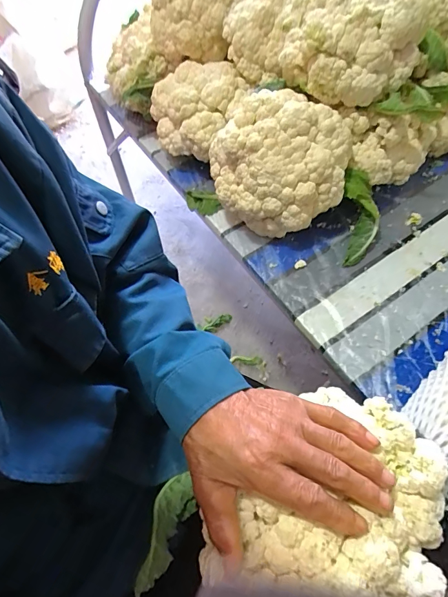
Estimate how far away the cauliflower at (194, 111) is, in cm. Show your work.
Opposite edges: (205, 63), (205, 162)
Real size ≈ 15.5 cm
Size in pixels = 162 − 63 = 99 px
Focal length ≈ 380 px
Distance = focal length × real size ÷ size in pixels = 380 × 15.5 ÷ 99 = 59.5 cm
